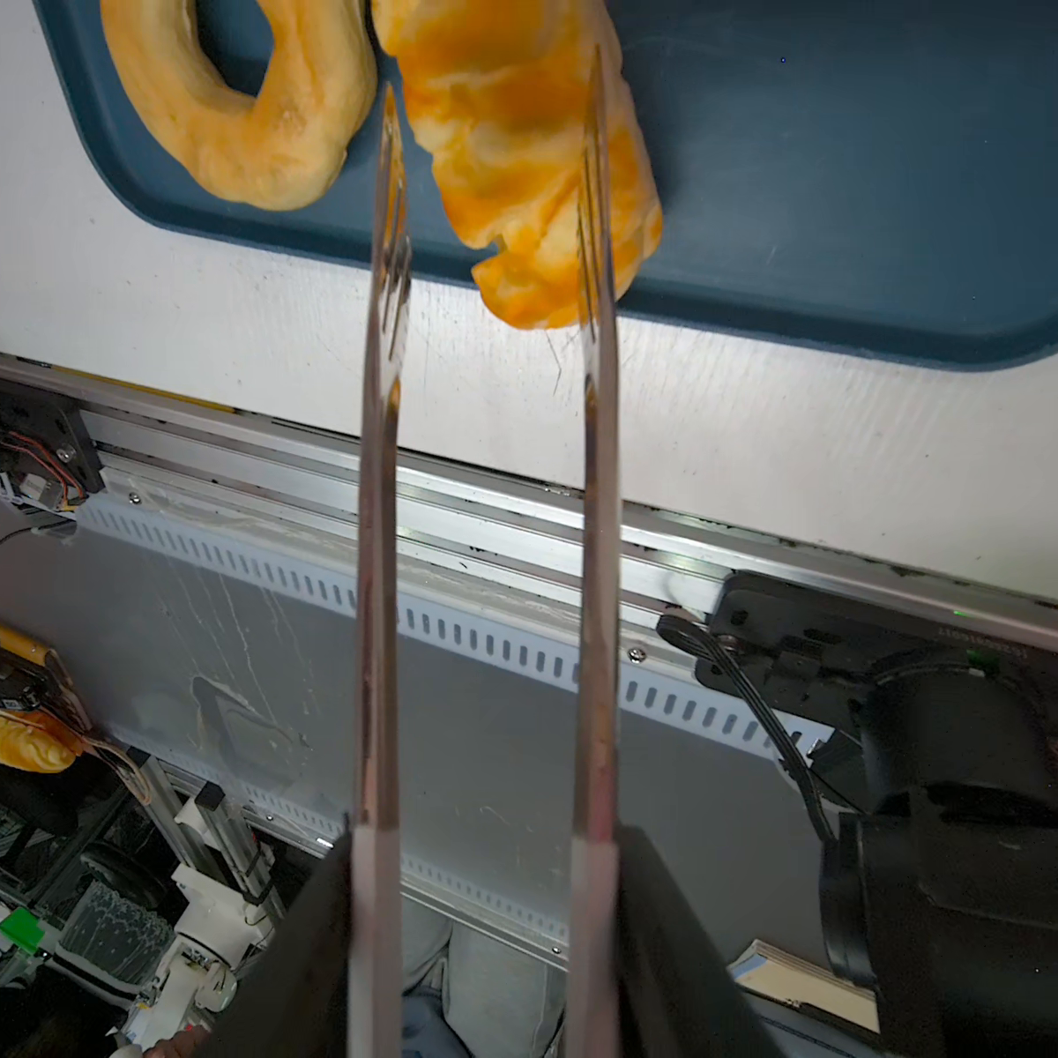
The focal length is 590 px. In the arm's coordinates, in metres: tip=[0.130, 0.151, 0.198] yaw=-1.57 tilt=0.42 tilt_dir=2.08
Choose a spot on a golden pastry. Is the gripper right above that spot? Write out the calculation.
Golden pastry: pixel (494, 60)
Where the gripper would land: (661, 368)
Gap right in the image ≈ -0.052 m
Gap up in the image ≈ 0.093 m
Image right, in the arm's axes = (cos(yaw), sin(yaw)) = (cos(-1.57), sin(-1.57)) = (0.001, -1.000)
Image up, in the arm's axes = (-sin(yaw), cos(yaw)) = (1.000, 0.001)
Move = gap right × image right + gap up × image up = -0.052 × (0.001, -1.000) + 0.093 × (1.000, 0.001) = (0.093, 0.052) m
New position = tip + move = (0.130, 0.151) + (0.093, 0.052) = (0.223, 0.203) m
Length of the move = √(0.093² + 0.052²) = 0.107 m
Lined up (within 0.02 m)? 0.107 ≥ 0.02, so no
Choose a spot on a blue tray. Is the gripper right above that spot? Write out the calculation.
Blue tray: pixel (941, 174)
Where the gripper would land: (661, 368)
Gap right in the image ≈ 0.068 m
Gap up in the image ≈ 0.069 m
Image right, in the arm's axes = (cos(yaw), sin(yaw)) = (cos(-1.57), sin(-1.57)) = (0.001, -1.000)
Image up, in the arm's axes = (-sin(yaw), cos(yaw)) = (1.000, 0.001)
Move = gap right × image right + gap up × image up = 0.068 × (0.001, -1.000) + 0.069 × (1.000, 0.001) = (0.069, -0.068) m
New position = tip + move = (0.130, 0.151) + (0.069, -0.068) = (0.199, 0.083) m
Length of the move = √(0.069² + (-0.068)²) = 0.097 m
Lined up (within 0.02 m)? 0.097 ≥ 0.02, so no
